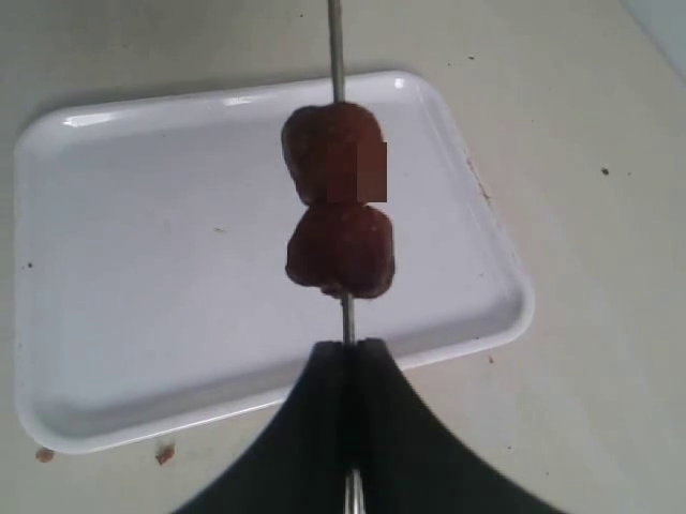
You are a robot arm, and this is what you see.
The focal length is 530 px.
How far off is the spot at pixel (527, 24) from whoever took this picture? (Unit: mm) No need to be exact. Reply in plain English.
I'd say 404 millimetres.

Is the spot at pixel (657, 479) farther from the camera than the spot at pixel (223, 135), or is it the other way around? Reply in plain English.
The farther one is the spot at pixel (223, 135).

Can you measure the spot at pixel (433, 42) to the spot at pixel (422, 176)? (Unit: mm) No need to be exact. Reply in plain English.
It's about 120 millimetres.

camera to the spot at pixel (314, 218) distance pls
(Unit: mm) No need to be exact. Reply in plain English.
Around 102 millimetres.

Range to the spot at pixel (433, 42)? (Unit: mm) No need to be exact. Reply in plain English.
I'd estimate 385 millimetres.

